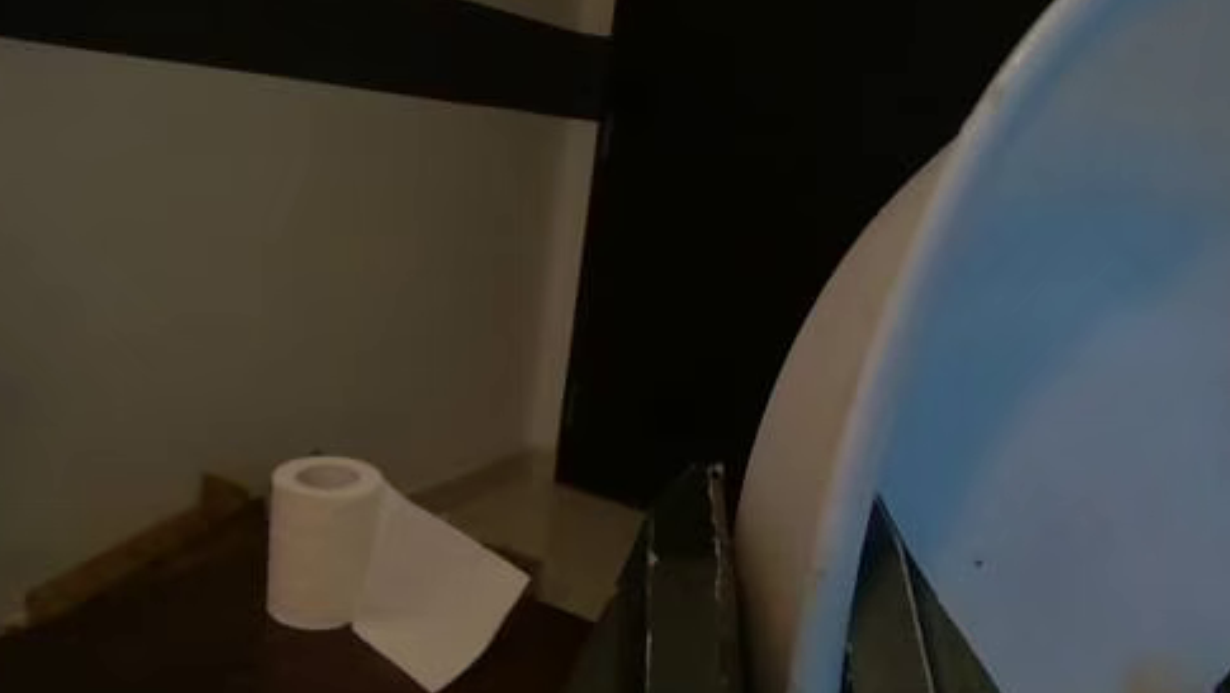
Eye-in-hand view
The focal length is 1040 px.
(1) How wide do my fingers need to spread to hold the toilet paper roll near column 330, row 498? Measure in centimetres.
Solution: Somewhere near 6.5cm.
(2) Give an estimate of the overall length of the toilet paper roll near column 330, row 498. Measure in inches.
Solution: My estimate is 4.6in.
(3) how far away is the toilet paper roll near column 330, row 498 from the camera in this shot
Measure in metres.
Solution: Its depth is about 0.661m.
